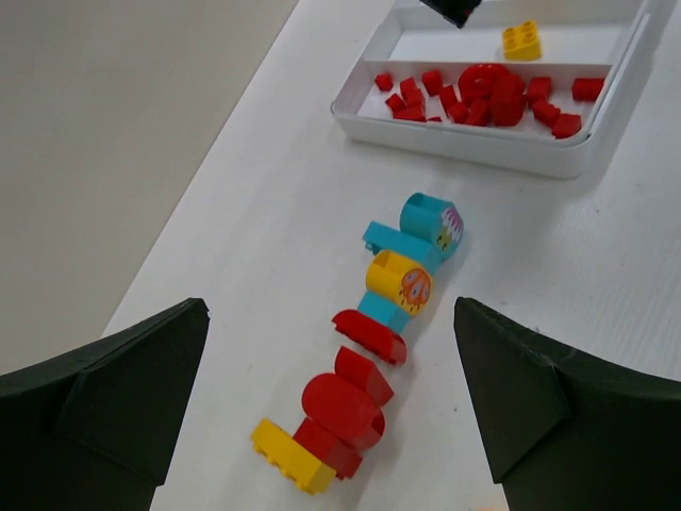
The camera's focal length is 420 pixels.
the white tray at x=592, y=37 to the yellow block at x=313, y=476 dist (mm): 448
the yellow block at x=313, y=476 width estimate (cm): 2.1
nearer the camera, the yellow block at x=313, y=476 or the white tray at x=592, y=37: yellow block
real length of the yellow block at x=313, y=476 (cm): 6.9
